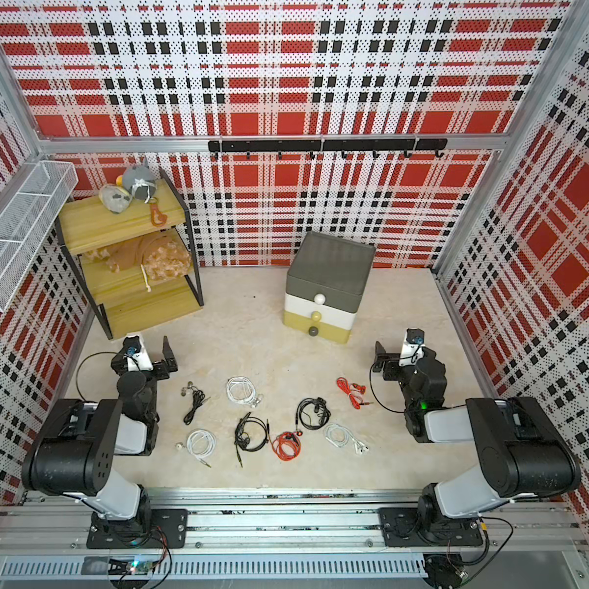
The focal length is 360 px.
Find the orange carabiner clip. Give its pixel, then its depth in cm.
(158, 220), 86.8 cm
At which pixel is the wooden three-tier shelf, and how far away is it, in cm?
(141, 271), 95.5 cm
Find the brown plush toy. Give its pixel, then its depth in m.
(160, 257), 0.898 m
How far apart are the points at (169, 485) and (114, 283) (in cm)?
52.3
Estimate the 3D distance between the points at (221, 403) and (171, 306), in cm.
36.6
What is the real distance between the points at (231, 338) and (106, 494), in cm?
57.7
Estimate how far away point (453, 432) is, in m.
0.611
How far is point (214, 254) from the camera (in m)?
1.263
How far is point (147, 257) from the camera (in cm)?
91.1
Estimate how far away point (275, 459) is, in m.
0.844
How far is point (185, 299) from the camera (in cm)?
114.6
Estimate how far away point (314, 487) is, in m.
0.812
